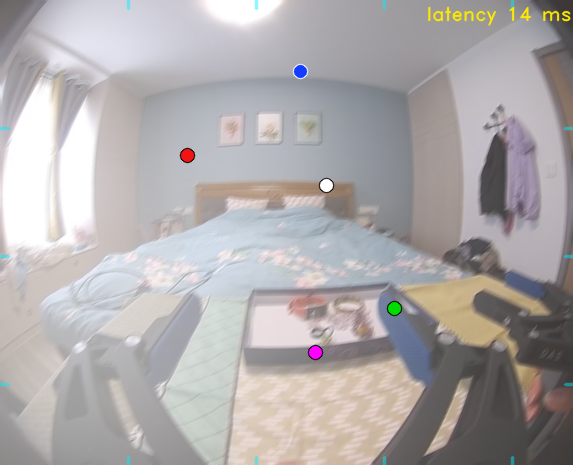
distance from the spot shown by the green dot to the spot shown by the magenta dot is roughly 0.2 m
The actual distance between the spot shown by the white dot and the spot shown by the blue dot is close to 1.5 m.
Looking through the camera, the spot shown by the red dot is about 2.4 m away.
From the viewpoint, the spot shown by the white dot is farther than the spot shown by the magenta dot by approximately 2.2 m.
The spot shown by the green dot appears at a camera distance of 0.1 m.
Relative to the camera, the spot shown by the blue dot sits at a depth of 2.1 m.
